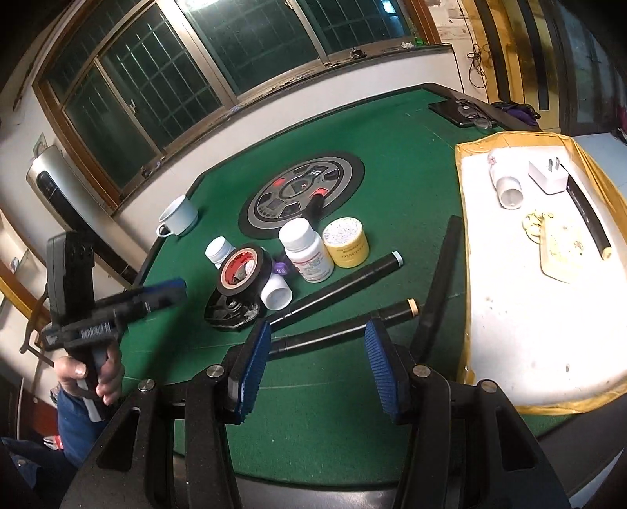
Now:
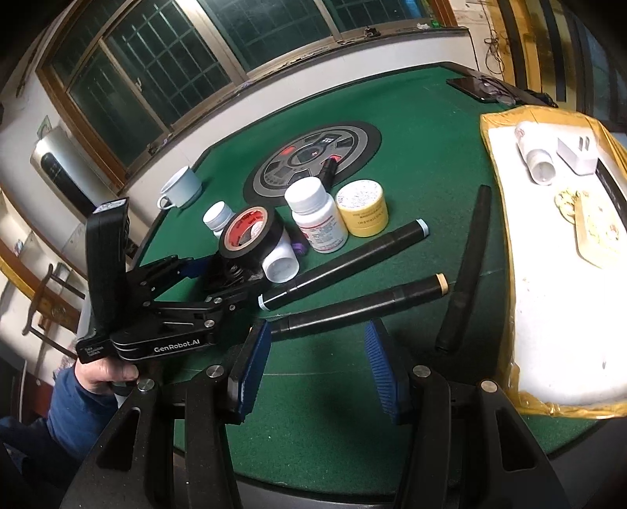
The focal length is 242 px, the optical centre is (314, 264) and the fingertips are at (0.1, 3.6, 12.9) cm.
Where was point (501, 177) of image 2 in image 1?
[466, 209]
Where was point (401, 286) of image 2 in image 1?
[378, 310]
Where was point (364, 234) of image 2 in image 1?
[347, 265]
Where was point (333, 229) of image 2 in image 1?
[321, 263]
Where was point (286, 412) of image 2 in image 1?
[285, 419]
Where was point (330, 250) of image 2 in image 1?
[319, 280]
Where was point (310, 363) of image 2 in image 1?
[305, 376]
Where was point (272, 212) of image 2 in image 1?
[261, 253]
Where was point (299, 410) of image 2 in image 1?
[297, 415]
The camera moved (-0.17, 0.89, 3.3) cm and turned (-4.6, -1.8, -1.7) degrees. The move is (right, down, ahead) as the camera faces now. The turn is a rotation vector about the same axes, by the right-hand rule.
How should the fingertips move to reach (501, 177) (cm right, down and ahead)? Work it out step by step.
Same point in image 1: (466, 209)
Lens distortion: too large to triangulate
Depth ≈ 12.8 cm
Right of the camera ≈ 13.6 cm
Down from the camera ≈ -6.4 cm
Offset = (right, down, depth) − fingertips = (13.6, -6.4, 12.8) − (0.1, 3.6, 12.9) = (13.5, -10.0, -0.1) cm
Would closing now pinch that exact spot? no
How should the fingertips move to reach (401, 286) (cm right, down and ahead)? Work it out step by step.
Same point in image 1: (378, 310)
Lens distortion: small
Without the rotation = (378, 310) rotated by (4.6, 1.8, 1.7) degrees = (384, 292)
Shift in x = 384 − 401 = -17 px
Pixels from centre = 384 − 314 = 70 px
Depth = (focal length × move right − pixels from centre × move ahead) ÷ shift = (242 × (-0.17) − 70 × 3.3) ÷ (-17) = (-41.14 − 231) ÷ (-17) = -272.14 ÷ (-17) = 16.0 cm
Right of the camera ≈ 6.0 cm
Down from the camera ≈ 1.5 cm
Offset = (right, down, depth) − fingertips = (6.0, 1.5, 16.0) − (0.1, 3.6, 12.9) = (5.9, -2.1, 3.1) cm
Would closing now pinch that exact spot? no
